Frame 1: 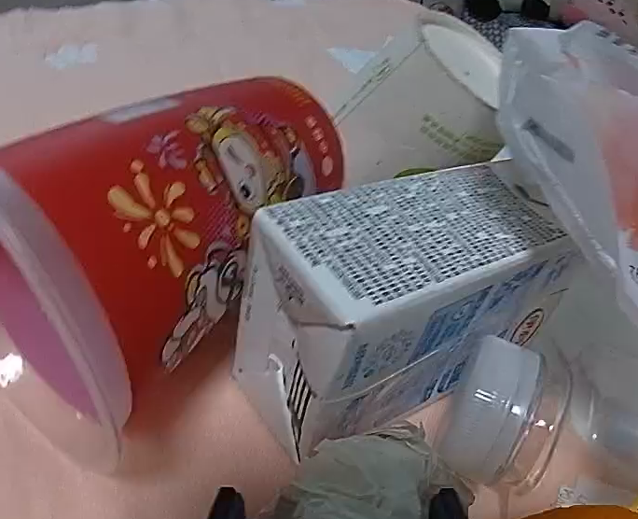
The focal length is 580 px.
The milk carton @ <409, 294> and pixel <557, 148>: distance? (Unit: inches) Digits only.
2.0
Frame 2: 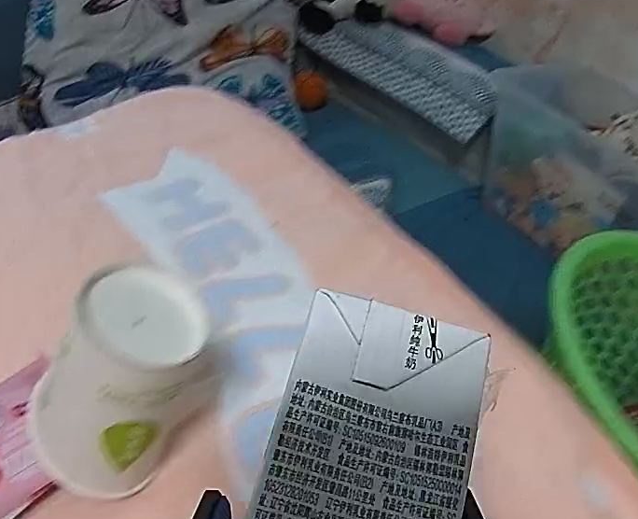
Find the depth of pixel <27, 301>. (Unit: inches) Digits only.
12.7
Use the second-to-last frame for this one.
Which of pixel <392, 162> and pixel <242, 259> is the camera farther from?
pixel <392, 162>
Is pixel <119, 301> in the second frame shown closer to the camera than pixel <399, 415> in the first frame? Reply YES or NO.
NO
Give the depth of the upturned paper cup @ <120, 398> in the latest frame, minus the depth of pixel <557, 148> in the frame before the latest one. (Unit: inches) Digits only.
2.5
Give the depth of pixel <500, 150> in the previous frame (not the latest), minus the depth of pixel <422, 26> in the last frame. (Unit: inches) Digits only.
-37.9
